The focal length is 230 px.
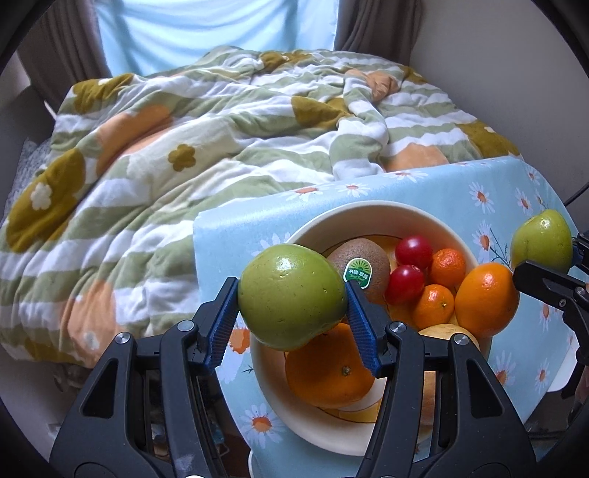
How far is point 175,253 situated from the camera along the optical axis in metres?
0.339

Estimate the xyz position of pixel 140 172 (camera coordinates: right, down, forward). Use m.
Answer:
(-0.346, -0.118, 0.420)

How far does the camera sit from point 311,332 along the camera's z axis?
0.307ft

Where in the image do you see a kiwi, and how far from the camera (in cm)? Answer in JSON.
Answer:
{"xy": [364, 264], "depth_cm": 14.3}

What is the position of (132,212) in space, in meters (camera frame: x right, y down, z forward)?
(-0.363, -0.029, 0.420)

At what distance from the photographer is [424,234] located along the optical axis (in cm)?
17.9

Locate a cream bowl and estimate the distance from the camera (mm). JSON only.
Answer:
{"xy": [372, 217], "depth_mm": 180}

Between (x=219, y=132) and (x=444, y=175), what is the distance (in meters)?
0.466

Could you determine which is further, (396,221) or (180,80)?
(180,80)

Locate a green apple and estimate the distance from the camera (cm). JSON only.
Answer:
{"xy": [291, 293], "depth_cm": 9.3}

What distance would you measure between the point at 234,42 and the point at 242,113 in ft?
2.731

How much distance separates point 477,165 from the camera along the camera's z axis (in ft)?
0.906

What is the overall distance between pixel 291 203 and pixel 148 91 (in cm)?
58.2

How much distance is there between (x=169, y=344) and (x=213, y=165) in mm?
483

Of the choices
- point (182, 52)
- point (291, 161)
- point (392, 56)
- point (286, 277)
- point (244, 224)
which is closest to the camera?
point (286, 277)

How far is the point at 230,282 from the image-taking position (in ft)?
0.358

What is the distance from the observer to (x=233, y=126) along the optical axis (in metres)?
0.497

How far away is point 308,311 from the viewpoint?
0.303 ft

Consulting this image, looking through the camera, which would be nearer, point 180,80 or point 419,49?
point 180,80

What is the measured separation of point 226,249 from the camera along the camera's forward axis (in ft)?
0.635
